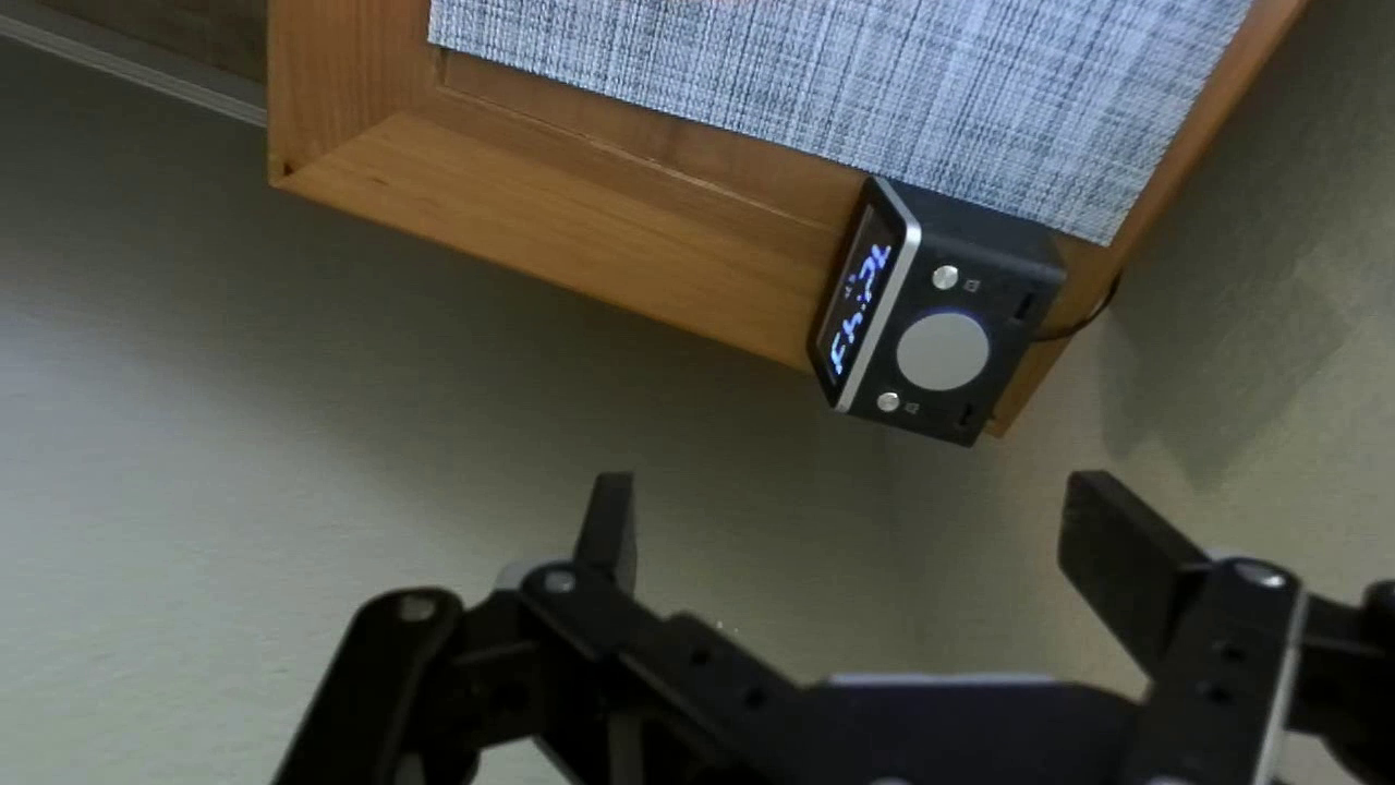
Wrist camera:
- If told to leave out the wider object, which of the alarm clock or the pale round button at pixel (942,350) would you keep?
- the pale round button
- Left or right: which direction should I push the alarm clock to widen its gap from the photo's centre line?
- right
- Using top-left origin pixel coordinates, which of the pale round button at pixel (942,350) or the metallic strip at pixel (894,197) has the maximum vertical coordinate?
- the pale round button
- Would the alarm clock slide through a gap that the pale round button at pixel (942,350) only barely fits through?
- no
